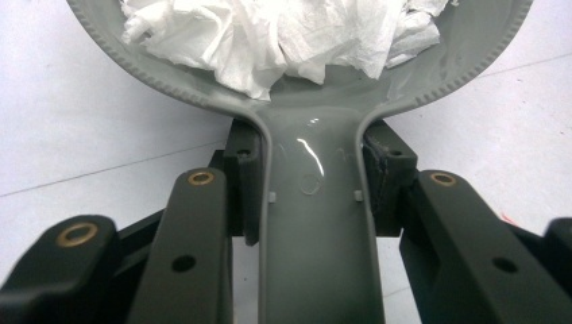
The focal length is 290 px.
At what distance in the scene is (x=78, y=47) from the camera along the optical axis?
0.534ft

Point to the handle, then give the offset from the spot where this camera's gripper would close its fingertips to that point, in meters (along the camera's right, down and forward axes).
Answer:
[313,203], offset (0.003, 0.016, -0.024)

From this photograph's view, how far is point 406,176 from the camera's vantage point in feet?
0.252

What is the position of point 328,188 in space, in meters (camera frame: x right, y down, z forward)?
(0.012, 0.008, 0.086)

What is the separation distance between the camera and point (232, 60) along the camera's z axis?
0.327ft

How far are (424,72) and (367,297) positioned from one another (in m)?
0.080

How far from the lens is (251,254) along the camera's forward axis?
0.130 m

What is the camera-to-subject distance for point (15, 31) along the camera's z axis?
16.3 centimetres

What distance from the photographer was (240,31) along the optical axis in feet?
0.319

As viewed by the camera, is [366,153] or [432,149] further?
[432,149]

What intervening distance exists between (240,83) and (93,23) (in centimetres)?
4.5

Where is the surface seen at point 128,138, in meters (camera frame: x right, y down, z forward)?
(-0.079, -0.012, 0.146)

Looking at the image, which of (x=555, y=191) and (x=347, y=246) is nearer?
(x=347, y=246)

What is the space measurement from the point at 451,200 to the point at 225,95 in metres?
0.074

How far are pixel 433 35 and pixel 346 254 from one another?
0.087 m

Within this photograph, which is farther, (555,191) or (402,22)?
(555,191)

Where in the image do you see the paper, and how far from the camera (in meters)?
(270, 34), 0.096 meters

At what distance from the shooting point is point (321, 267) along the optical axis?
0.074 m

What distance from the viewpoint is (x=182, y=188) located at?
2.73 inches
